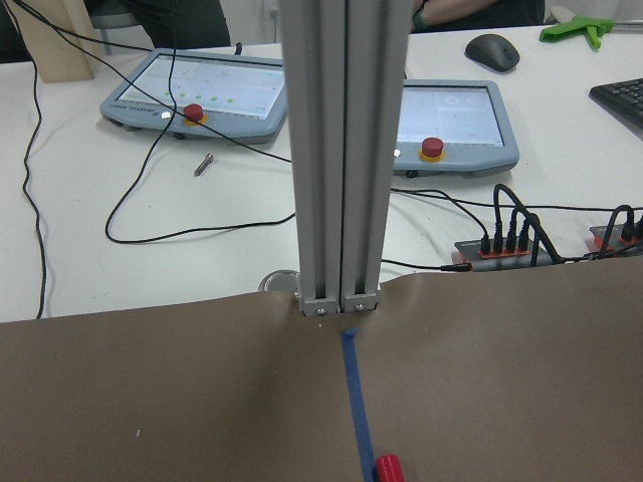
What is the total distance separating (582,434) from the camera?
33.5 cm

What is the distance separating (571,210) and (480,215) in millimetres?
125

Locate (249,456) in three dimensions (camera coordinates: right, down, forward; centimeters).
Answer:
(-5.0, 15.0, 32.7)

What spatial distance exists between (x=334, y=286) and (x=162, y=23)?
0.952m

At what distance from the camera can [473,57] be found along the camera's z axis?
0.897 meters

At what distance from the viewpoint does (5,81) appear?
2.831 feet

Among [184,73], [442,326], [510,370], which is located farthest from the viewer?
[184,73]

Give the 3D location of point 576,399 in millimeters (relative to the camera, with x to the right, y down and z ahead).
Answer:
(193, 118, 352)

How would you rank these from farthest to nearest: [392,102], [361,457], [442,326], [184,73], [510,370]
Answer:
[184,73] → [442,326] → [510,370] → [361,457] → [392,102]

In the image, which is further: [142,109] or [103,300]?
[142,109]

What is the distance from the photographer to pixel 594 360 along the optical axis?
14.66 inches

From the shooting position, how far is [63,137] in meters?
0.748

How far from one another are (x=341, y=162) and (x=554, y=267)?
10.47 inches

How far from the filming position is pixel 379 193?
302 millimetres

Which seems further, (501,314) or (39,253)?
(39,253)

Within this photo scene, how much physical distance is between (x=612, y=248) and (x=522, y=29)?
0.637 m

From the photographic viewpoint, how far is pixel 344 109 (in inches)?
10.28

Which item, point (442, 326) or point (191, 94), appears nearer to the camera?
point (442, 326)

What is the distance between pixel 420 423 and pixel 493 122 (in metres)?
0.521

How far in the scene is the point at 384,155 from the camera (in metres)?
0.281

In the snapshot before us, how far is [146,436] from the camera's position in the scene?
1.105ft

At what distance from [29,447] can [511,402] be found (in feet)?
1.162

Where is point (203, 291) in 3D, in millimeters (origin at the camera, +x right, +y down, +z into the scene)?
(-139, 57, 549)
